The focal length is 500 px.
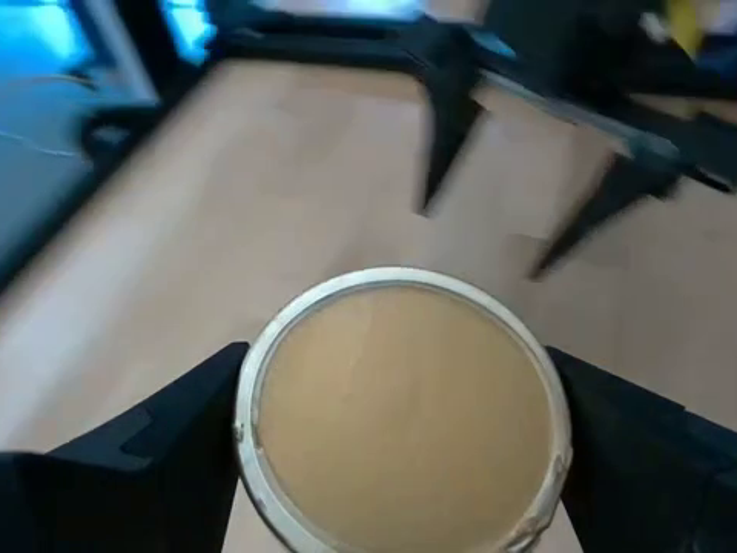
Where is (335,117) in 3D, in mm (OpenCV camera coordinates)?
(-32, -151, 474)

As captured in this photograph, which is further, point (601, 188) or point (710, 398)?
point (710, 398)

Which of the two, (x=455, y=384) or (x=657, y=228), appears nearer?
(x=455, y=384)

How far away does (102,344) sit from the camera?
13.18 inches

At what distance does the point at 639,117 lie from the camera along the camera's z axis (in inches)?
9.23

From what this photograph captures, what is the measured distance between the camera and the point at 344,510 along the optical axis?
0.081m

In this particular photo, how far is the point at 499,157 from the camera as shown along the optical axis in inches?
16.27

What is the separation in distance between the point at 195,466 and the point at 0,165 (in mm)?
2619

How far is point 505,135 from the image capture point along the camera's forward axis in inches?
16.96

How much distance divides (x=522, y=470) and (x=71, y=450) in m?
0.069

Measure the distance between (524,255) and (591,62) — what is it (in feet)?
0.481

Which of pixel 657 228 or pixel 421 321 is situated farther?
pixel 657 228

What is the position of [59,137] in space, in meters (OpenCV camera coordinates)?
(-1.347, -0.605, 2.061)

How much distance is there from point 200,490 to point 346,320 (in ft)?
0.131

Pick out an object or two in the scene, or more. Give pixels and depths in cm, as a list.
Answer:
- upright tan-topped jar (401, 409): 9.0 cm

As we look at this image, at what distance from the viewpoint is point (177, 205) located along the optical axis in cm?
42.0

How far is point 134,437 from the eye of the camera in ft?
0.206

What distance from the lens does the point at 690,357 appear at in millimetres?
292
